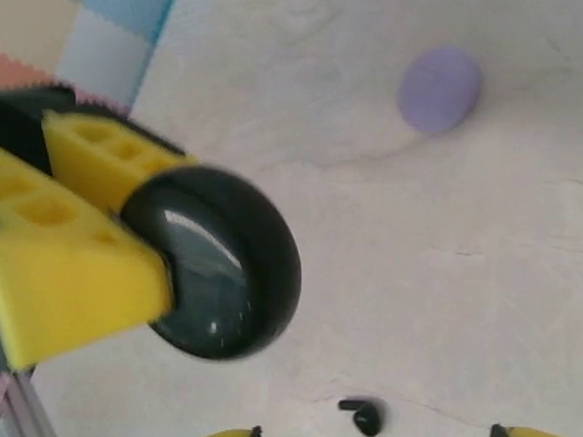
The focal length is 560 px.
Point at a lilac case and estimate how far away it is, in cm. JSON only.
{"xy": [440, 89], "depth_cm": 30.9}
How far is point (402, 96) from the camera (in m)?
0.333
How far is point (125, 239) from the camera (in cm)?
12.3
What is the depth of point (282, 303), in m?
0.126
